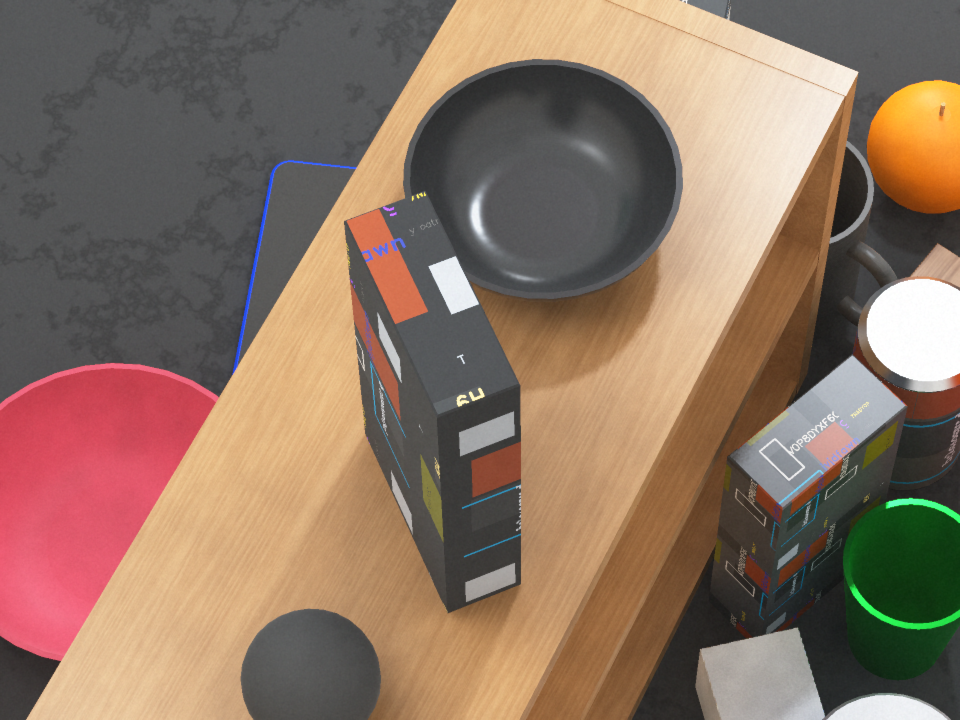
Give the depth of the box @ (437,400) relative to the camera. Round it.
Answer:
117 cm.
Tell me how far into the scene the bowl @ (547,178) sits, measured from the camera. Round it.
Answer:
142 cm.
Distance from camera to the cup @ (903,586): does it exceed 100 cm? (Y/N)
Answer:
Y.
